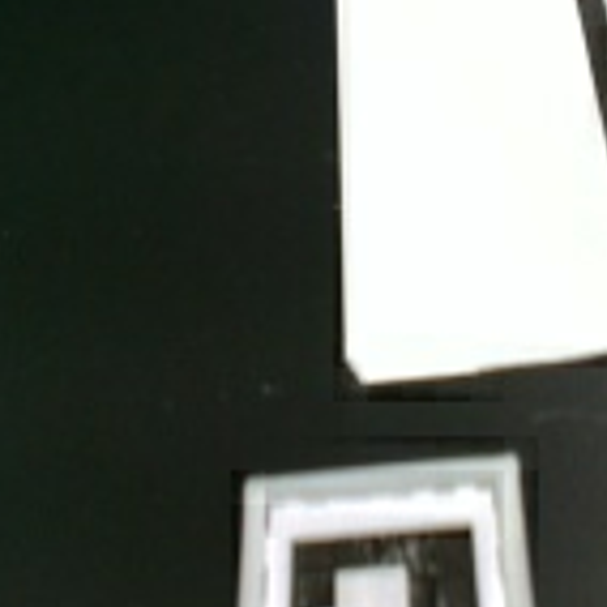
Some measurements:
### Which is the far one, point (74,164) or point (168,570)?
Point (74,164).

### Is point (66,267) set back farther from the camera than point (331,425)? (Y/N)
Y.

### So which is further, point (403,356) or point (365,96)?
Point (365,96).

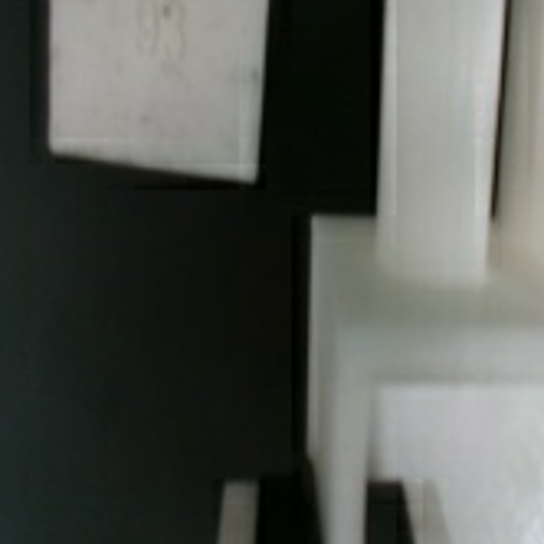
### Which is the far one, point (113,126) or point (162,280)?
Point (162,280).

